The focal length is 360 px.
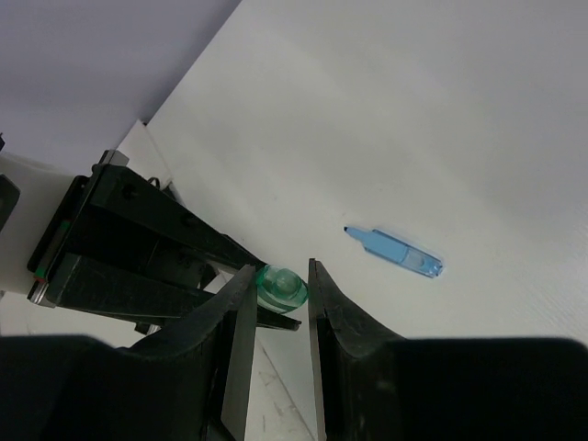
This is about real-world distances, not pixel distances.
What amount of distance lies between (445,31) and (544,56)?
109 mm

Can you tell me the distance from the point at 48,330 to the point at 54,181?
76.2 centimetres

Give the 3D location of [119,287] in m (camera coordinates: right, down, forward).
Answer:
(-0.082, 0.030, 0.168)

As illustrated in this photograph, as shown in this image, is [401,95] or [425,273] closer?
[425,273]

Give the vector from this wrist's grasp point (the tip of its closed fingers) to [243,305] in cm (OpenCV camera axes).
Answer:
(-1.0, 0.5, -4.3)

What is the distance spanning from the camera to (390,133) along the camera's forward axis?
0.42 meters

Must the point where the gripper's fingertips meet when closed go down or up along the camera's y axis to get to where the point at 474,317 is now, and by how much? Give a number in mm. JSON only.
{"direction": "down", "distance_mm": 71}

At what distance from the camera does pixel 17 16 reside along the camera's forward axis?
0.50 metres

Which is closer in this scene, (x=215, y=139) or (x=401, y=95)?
(x=401, y=95)

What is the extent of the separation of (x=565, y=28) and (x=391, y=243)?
265 mm

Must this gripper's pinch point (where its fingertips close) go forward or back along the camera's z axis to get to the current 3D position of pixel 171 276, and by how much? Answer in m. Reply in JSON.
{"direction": "forward", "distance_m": 0.071}

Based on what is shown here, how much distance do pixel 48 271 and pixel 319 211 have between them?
0.33 m

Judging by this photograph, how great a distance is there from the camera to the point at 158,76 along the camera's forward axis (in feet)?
2.20

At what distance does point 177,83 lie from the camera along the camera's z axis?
2.304 feet

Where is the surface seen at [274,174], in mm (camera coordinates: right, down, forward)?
(-30, -68, 504)

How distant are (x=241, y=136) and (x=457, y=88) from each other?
0.30 m

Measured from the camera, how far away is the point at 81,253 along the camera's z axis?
0.547 feet

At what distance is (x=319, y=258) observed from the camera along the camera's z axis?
0.44m

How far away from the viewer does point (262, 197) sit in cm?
50.8

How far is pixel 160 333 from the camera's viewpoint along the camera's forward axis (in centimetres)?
7.8

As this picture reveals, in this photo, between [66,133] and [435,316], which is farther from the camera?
[66,133]

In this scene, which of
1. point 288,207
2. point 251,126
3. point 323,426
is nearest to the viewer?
point 323,426

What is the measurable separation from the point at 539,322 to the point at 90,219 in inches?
13.97

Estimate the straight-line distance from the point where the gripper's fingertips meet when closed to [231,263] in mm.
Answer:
56

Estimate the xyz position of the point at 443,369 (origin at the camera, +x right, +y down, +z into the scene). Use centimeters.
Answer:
(1.3, 1.3, 3.2)

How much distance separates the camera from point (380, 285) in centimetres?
39.7

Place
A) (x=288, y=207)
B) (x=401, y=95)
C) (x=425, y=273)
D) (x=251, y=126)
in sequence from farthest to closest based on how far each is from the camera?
(x=251, y=126) → (x=288, y=207) → (x=401, y=95) → (x=425, y=273)
